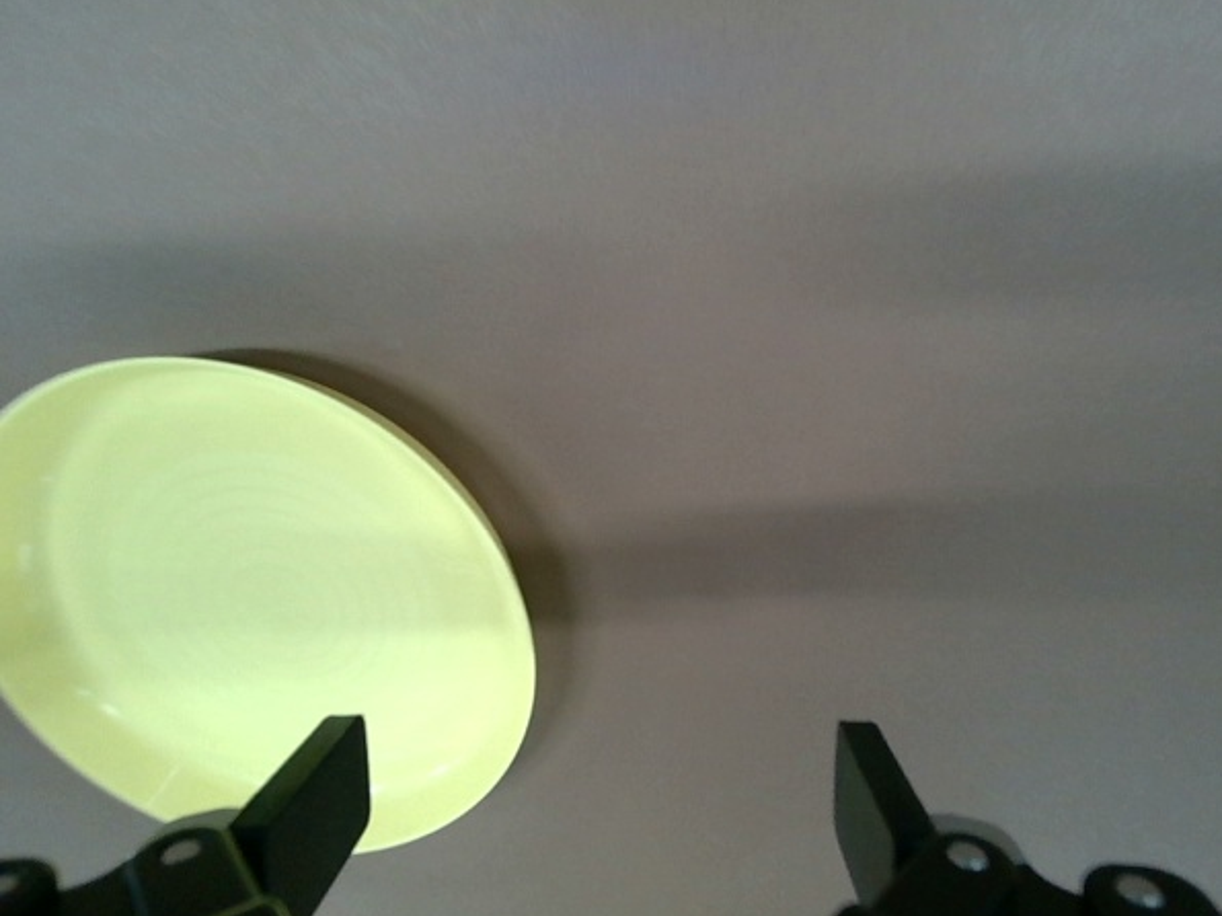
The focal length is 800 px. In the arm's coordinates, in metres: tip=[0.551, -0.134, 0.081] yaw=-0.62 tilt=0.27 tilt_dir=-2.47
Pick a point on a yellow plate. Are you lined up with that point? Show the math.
Yellow plate: at (239, 561)
Where the gripper would land: (644, 545)
Gap right in the image: about -0.130 m
Gap up in the image: about -0.008 m
Image right, in the arm's axes = (cos(yaw), sin(yaw)) = (cos(-0.62), sin(-0.62)) = (0.814, -0.581)
Image up, in the arm's axes = (-sin(yaw), cos(yaw)) = (0.581, 0.814)
Move = gap right * image right + gap up * image up = -0.130 * (0.814, -0.581) + (-0.008) * (0.581, 0.814) = (-0.110, 0.069) m
New position = tip + move = (0.551, -0.134) + (-0.110, 0.069) = (0.441, -0.065) m
Length of the move = sqrt((-0.110)^2 + 0.069^2) = 0.130 m
Lined up (within 0.02 m)? 0.130 >= 0.02, so no
